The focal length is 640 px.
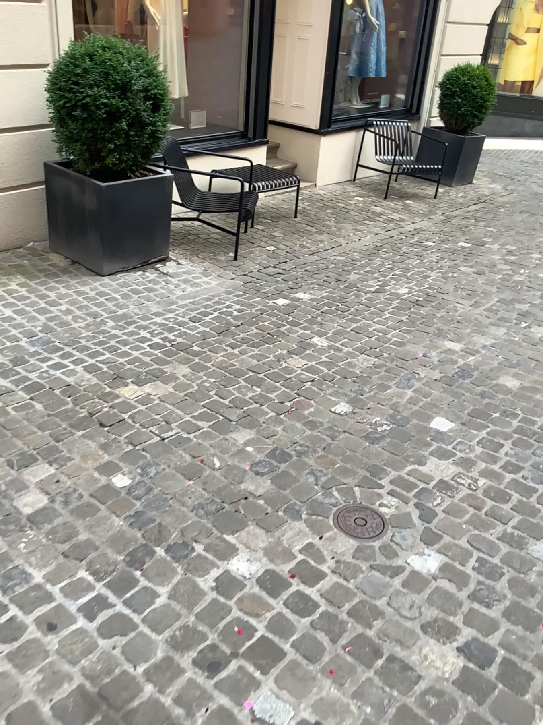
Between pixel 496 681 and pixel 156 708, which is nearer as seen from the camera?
pixel 156 708

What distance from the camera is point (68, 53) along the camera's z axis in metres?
3.87

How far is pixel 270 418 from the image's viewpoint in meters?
2.79

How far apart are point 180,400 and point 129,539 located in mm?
912

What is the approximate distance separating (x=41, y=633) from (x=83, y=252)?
2.96m

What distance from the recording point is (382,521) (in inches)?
86.7

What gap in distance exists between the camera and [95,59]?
3801mm

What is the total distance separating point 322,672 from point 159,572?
1.88 feet

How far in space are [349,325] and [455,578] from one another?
203cm

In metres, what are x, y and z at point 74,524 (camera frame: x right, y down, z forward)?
(-0.65, 0.53, 2.12)

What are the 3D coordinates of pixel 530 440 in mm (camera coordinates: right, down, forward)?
(1091, 326, 2713)

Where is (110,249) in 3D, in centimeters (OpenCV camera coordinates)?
(-107, -75, 424)

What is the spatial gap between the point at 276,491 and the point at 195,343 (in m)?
1.33

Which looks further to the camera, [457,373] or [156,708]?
[457,373]

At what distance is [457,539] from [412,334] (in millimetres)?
1764

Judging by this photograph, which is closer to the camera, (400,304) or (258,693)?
(258,693)

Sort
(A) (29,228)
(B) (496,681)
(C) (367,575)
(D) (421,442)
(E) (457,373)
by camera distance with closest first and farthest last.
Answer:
(B) (496,681) < (C) (367,575) < (D) (421,442) < (E) (457,373) < (A) (29,228)

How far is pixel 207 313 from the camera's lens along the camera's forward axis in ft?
12.7

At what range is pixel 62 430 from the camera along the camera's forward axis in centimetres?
262

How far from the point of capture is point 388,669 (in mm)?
1677

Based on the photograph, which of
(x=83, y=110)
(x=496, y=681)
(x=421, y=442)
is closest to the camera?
(x=496, y=681)

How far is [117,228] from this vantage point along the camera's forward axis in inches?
166

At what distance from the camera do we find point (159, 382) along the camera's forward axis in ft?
9.95
